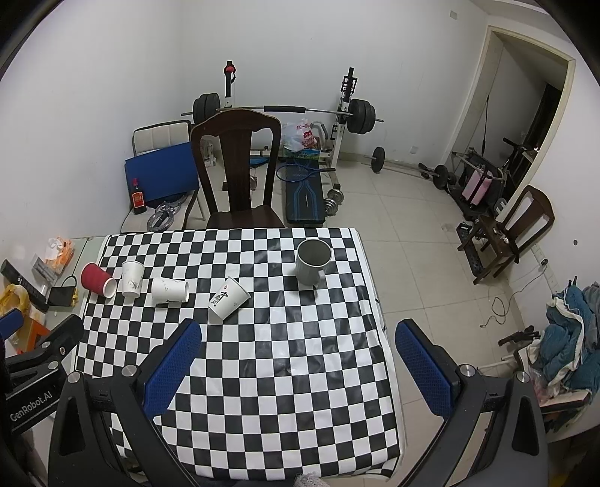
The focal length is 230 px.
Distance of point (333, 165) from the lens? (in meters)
2.112 meters
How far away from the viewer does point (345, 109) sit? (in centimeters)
169.6 centimeters
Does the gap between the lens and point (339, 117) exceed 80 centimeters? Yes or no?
yes
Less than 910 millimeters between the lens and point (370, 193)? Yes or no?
no
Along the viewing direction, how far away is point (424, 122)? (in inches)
80.7 inches
